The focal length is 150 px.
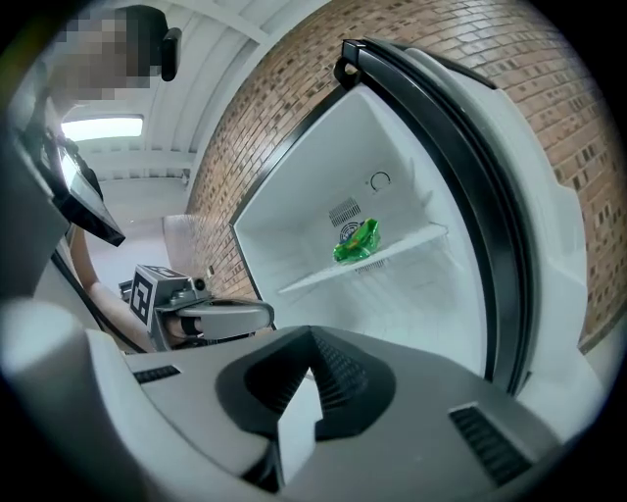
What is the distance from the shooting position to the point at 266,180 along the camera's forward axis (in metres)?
0.23

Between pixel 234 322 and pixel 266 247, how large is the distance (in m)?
0.27

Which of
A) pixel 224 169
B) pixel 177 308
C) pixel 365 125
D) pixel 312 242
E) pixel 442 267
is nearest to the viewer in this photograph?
pixel 177 308

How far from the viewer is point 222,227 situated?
109.4cm

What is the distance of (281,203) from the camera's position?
1.045 ft

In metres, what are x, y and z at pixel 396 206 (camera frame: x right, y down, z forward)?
(0.194, -0.097, 0.297)

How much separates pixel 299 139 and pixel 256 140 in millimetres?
771

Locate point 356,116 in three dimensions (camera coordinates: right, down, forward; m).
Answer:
(0.062, -0.179, 0.154)

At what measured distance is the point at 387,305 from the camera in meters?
0.35

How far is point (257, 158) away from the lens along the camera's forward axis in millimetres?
728

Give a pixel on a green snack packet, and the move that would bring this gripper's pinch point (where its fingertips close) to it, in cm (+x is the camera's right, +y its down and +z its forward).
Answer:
[355,240], offset (8.0, -6.8, 12.6)

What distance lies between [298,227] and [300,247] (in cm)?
6.2

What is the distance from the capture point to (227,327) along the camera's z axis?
0.12m

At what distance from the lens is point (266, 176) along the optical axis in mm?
226

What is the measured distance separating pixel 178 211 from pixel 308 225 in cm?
233.0

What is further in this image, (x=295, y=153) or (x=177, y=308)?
(x=295, y=153)

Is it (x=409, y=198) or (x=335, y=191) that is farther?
(x=335, y=191)

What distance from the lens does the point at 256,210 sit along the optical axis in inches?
11.81
